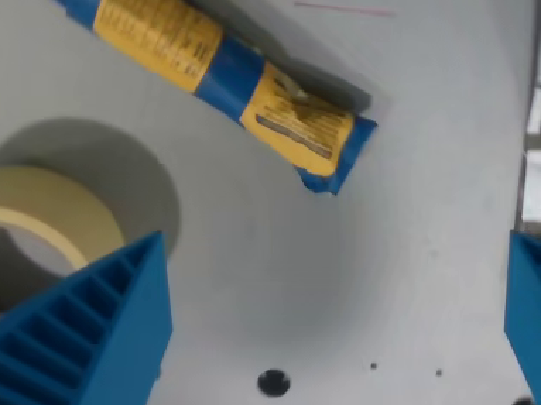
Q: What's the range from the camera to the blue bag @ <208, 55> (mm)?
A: 363
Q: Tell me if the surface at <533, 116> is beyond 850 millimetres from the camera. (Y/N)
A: N
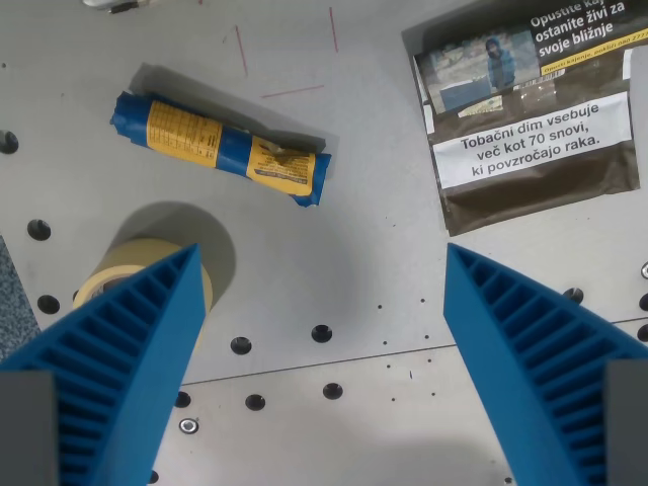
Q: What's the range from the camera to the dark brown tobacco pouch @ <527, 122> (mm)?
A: 444
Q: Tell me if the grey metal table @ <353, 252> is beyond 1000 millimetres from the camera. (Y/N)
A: N
